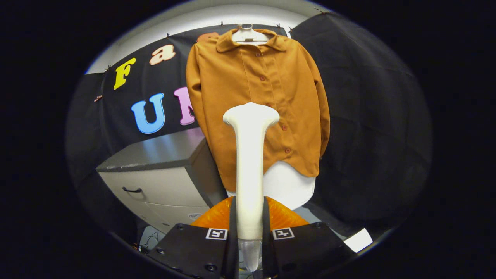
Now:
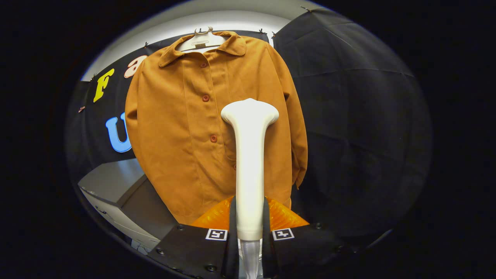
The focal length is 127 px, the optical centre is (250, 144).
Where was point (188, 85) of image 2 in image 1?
[247, 68]
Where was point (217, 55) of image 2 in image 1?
[266, 48]
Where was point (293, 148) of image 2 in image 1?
[321, 119]
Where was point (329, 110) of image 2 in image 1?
[344, 96]
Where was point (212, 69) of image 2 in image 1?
[264, 58]
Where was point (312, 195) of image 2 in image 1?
[328, 171]
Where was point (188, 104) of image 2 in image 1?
[249, 81]
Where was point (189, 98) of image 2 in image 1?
[250, 77]
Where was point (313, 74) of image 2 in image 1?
[330, 66]
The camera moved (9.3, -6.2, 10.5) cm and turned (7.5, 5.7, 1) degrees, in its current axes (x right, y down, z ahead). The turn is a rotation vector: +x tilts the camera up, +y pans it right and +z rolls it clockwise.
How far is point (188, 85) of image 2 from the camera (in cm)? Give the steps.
Same point in image 1: (247, 68)
Lens distortion: too large to triangulate
Depth ≈ 22.4 cm
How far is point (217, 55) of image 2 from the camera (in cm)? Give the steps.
Same point in image 1: (266, 48)
Lens distortion: too large to triangulate
Depth ≈ 22.4 cm
